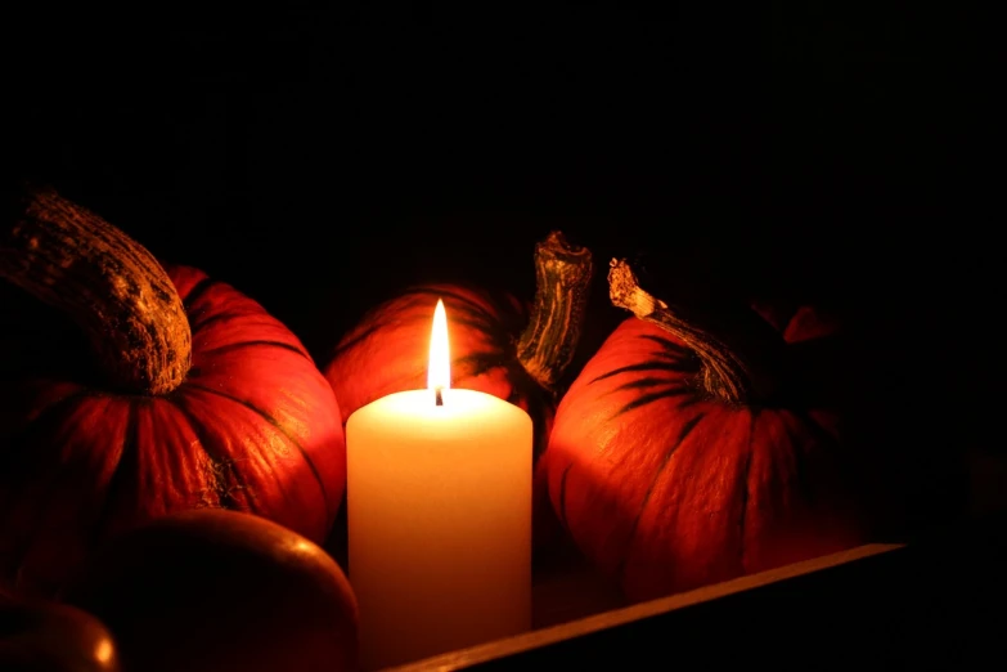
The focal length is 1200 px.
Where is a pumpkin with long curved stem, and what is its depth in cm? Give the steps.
Location: (700, 449)
Opposite edges: (569, 390), (867, 527)
Span in pixels = sqrt((867 - 569)^2 + (527 - 390)^2) = 328 px
Actual span ≈ 12.5 cm
Distance = focal length * actual span / span in pixels = 1200 * 12.5 / 328 = 45.7 cm
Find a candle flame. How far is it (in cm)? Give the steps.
Location: (439, 352)
Opposite edges: (437, 392), (440, 299)
Span in pixels = sqrt((440 - 437)^2 + (392 - 299)^2) = 93 px
Actual span ≈ 3.5 cm
Distance = focal length * actual span / span in pixels = 1200 * 3.5 / 93 = 45.2 cm
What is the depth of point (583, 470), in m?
0.482
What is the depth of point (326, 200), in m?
0.607
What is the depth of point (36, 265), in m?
0.416
